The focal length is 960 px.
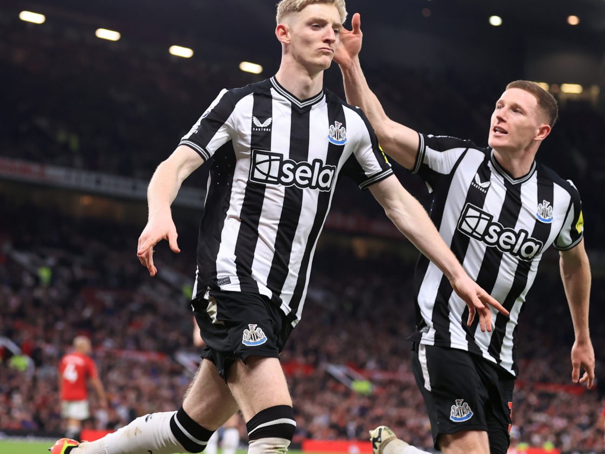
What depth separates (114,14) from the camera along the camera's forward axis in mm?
31997

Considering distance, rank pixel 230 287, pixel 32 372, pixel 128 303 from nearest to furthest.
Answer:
pixel 230 287, pixel 32 372, pixel 128 303

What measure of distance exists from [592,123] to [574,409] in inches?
482

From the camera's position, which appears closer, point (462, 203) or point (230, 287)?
point (230, 287)

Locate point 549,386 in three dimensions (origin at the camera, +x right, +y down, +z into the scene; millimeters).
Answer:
(7994, 5165, 30981)

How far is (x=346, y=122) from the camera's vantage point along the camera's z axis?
4.77 metres

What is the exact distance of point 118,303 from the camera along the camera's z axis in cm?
2913

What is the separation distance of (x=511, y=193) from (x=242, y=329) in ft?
6.35

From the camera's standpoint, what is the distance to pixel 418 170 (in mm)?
5470

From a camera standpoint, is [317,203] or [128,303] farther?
[128,303]

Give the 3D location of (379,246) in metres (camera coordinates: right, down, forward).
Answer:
(3.08, 0.79, 38.46)

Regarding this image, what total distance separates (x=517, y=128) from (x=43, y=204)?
2811 cm

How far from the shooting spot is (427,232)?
4658 mm

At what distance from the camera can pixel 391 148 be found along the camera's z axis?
5.40 m

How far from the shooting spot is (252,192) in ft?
15.0

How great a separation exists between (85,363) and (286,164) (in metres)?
11.7

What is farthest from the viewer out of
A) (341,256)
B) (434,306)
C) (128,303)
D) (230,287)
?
(341,256)

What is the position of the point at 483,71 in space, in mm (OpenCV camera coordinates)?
(7195, -6178, 38180)

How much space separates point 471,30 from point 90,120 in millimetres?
15319

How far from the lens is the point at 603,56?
119ft

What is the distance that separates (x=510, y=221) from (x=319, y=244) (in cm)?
3114

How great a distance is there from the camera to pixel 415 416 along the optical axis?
89.6 ft

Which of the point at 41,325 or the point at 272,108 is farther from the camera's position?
the point at 41,325
